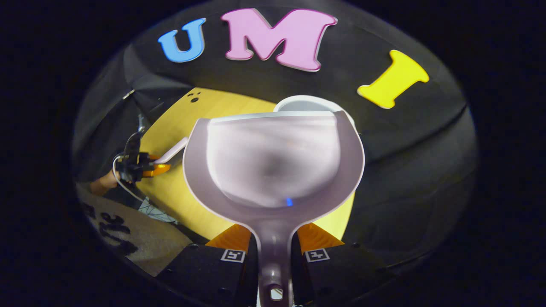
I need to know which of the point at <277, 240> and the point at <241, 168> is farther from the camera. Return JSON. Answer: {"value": "point at <241, 168>"}
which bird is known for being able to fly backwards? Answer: the hummingbird
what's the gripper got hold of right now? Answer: it's holding a pale dustpan by the handle.
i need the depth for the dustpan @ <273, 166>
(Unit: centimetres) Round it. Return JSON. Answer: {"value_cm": 17}
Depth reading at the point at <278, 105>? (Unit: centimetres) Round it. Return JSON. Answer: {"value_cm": 37}
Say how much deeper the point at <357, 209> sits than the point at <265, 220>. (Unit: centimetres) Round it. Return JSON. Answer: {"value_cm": 40}
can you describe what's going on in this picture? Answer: a pale dustpan sits in the middle of a wide round view, with a yellowish surface behind it. colourful letters u, m and i are on a black background along the top. on the left there's a hand with some kind of dark and orange device.
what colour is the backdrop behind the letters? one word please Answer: black
